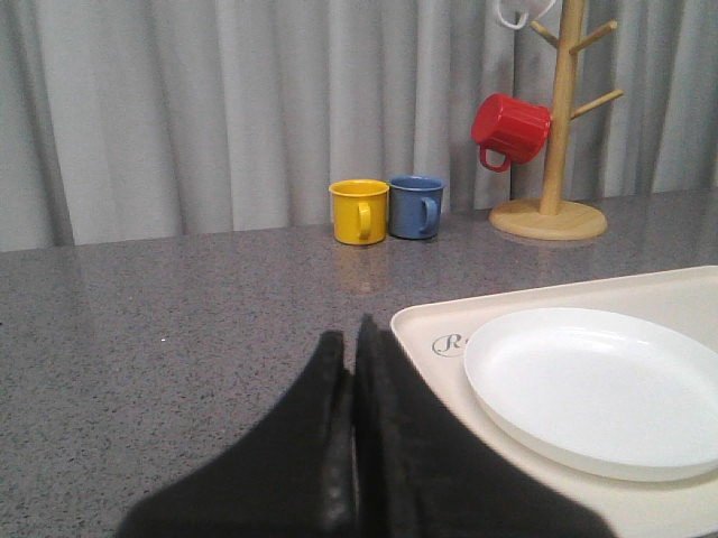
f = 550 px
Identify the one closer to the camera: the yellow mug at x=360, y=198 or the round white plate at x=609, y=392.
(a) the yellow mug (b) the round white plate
b
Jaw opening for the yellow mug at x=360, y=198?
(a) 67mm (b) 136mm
a
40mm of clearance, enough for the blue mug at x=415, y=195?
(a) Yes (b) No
b
